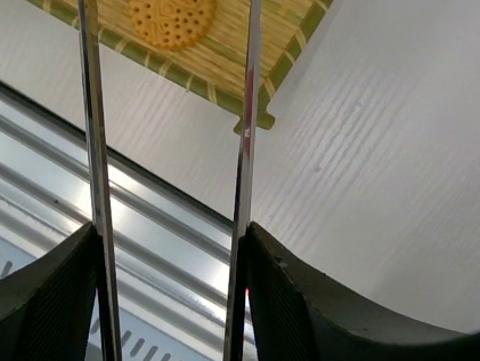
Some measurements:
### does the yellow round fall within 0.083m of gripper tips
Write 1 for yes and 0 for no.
0

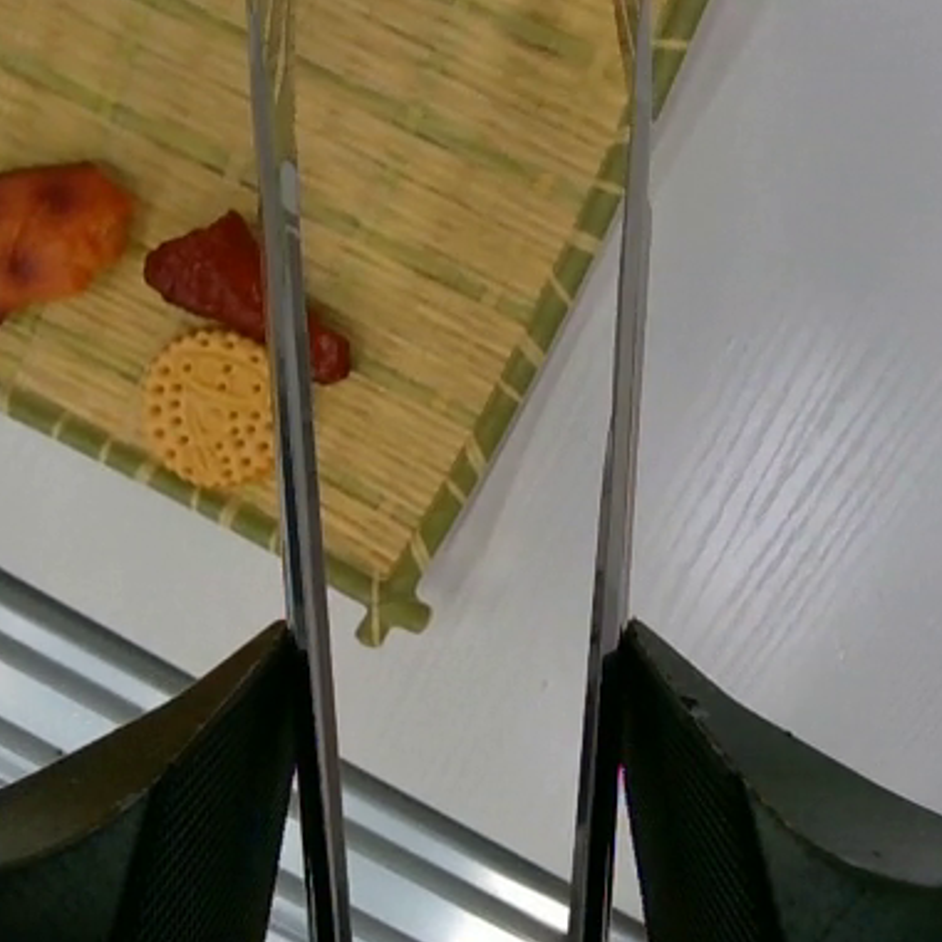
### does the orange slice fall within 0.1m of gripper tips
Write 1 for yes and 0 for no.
0

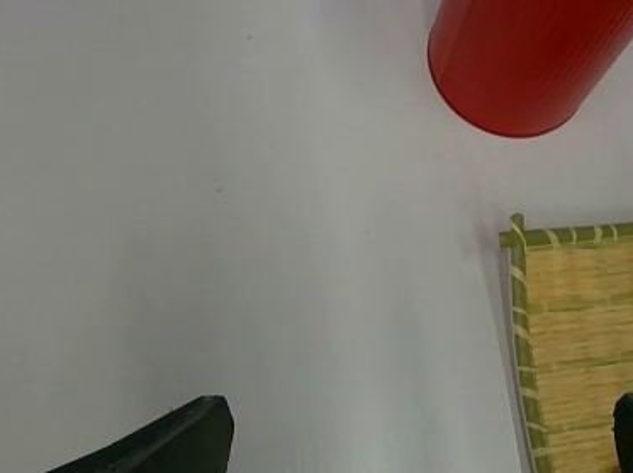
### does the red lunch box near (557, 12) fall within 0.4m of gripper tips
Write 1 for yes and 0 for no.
1

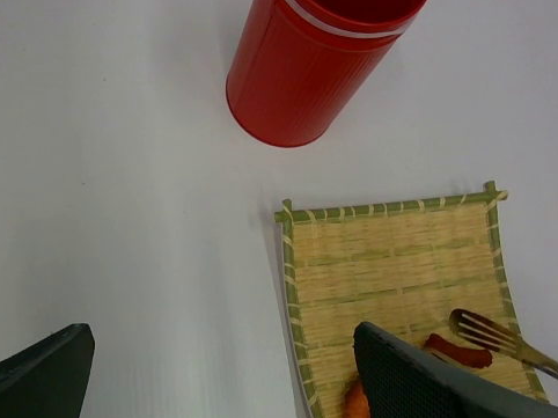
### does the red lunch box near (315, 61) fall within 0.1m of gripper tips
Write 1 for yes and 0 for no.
0

